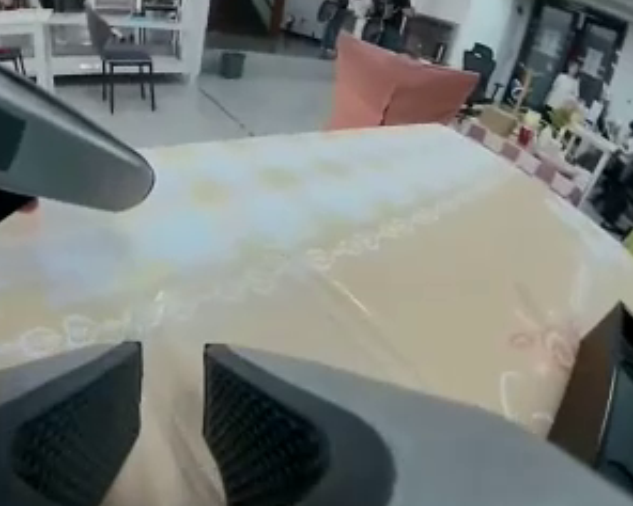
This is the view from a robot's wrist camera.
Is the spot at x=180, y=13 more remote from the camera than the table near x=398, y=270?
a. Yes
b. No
a. Yes
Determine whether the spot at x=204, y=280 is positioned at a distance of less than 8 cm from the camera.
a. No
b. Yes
a. No
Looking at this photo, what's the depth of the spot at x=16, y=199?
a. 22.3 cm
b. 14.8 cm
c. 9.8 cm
c. 9.8 cm
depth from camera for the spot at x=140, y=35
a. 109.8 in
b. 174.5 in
a. 109.8 in
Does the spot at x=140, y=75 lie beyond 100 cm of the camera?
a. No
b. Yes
b. Yes
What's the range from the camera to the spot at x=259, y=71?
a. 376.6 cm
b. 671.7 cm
a. 376.6 cm
